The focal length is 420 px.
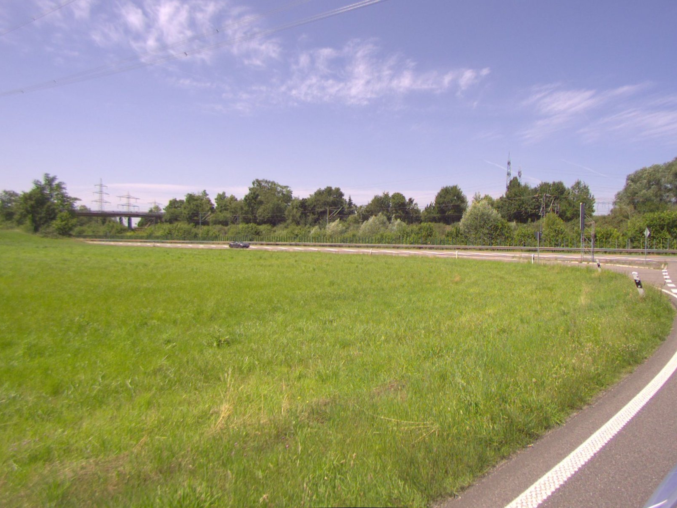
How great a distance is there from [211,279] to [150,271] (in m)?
6.01

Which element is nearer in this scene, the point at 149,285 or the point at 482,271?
the point at 149,285

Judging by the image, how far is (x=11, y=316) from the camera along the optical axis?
12164 mm

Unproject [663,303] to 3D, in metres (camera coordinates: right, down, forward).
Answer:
(8.22, 1.21, 10.23)

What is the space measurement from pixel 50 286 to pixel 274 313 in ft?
38.3

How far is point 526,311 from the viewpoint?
39.1 feet

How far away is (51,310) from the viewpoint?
13176 millimetres

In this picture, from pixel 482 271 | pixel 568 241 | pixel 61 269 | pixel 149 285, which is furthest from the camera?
pixel 568 241

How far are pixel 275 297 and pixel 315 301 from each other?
1654mm

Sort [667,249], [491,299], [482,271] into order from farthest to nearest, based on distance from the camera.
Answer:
[667,249] → [482,271] → [491,299]

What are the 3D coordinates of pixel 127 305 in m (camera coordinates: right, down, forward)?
(-6.83, 1.61, 14.05)

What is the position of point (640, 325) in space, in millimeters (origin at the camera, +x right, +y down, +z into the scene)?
(5901, 1339, 7936)

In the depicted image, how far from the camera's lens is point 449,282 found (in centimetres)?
2069

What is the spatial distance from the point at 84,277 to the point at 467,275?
2099 cm

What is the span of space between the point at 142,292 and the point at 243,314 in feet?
20.1

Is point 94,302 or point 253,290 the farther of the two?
point 253,290

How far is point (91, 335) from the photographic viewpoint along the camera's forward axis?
973 cm

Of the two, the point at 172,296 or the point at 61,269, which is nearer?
the point at 172,296

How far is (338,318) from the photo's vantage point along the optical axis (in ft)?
37.3

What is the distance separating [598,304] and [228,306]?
11.0m

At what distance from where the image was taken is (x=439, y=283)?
20.2m

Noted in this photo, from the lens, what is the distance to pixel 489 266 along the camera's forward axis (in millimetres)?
34002

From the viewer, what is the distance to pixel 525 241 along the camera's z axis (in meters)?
59.9
